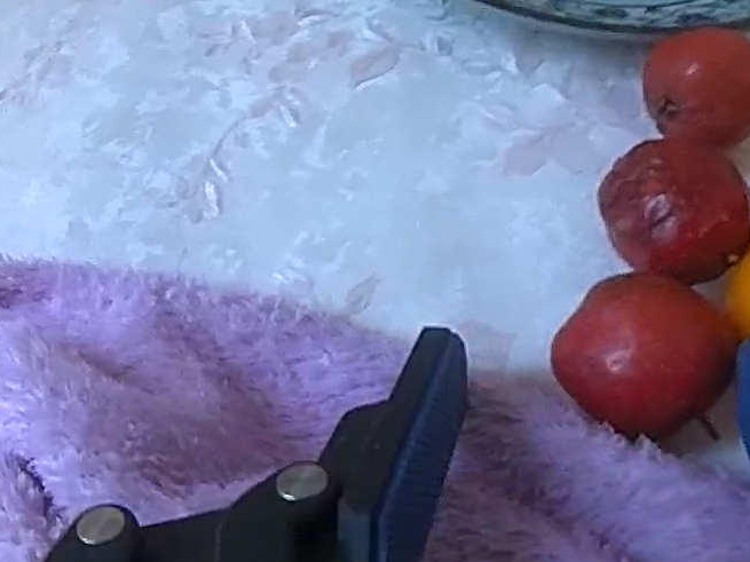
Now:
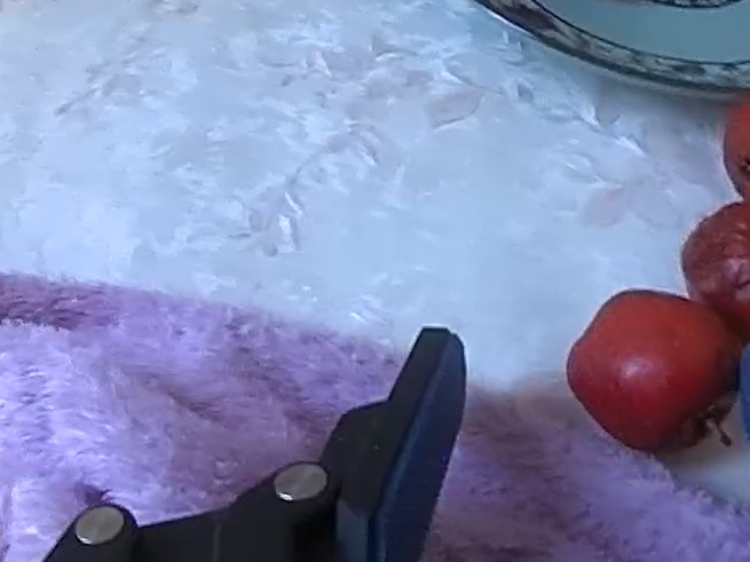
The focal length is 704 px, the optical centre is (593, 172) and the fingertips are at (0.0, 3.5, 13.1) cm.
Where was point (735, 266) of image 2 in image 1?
[651, 203]
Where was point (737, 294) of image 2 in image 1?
[654, 232]
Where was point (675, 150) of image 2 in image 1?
[598, 95]
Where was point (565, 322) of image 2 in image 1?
[483, 272]
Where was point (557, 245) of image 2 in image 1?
[475, 195]
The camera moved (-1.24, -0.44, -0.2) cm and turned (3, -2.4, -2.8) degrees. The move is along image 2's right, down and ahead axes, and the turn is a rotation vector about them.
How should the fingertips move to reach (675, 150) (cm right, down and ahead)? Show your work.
In image 1: (598, 95)
Lens distortion: small
Corrected for the turn = (598, 95) rotated by (-3, 2.4, 2.8) degrees = (630, 133)
Shift in x = 630 - 675 = -45 px
Pixels from centre = 630 - 593 = 37 px
Depth = (focal length * move right - pixels from centre * move ahead) / shift = (704 * (-1.24) - 37 * (-0.2)) / (-45) = (-872.96 - (-7.4)) / (-45) = -865.56 / (-45) = 19.2 cm
Right of the camera = (x - centre x) * depth / focal length = (675 - 593) * 19.2 / 704 = 2.2 cm
Down from the camera = (y - centre y) * depth / focal length = (150 - 172) * 19.2 / 704 = -0.6 cm
From the fingertips = (right, down, depth) - fingertips = (2.2, -0.6, 19.2) - (0.0, 3.5, 13.1) = (2.2, -4.1, 6.1) cm
Between the fingers? no
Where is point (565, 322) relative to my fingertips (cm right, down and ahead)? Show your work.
In image 1: (483, 272)
Lens distortion: small
Corrected for the turn = (483, 272) rotated by (-3, 2.4, 2.8) degrees = (507, 304)
Shift in x = 507 - 565 = -58 px
Pixels from centre = 507 - 593 = -86 px
Depth = (focal length * move right - pixels from centre * move ahead) / shift = (704 * (-1.24) - (-86) * (-0.2)) / (-58) = (-872.96 - 17.2) / (-58) = -890.16 / (-58) = 15.3 cm
Right of the camera = (x - centre x) * depth / focal length = (565 - 593) * 15.3 / 704 = -0.6 cm
Down from the camera = (y - centre y) * depth / focal length = (322 - 172) * 15.3 / 704 = 3.3 cm
From the fingertips = (right, down, depth) - fingertips = (-0.6, 3.3, 15.3) - (0.0, 3.5, 13.1) = (-0.6, -0.2, 2.2) cm
Between the fingers? no
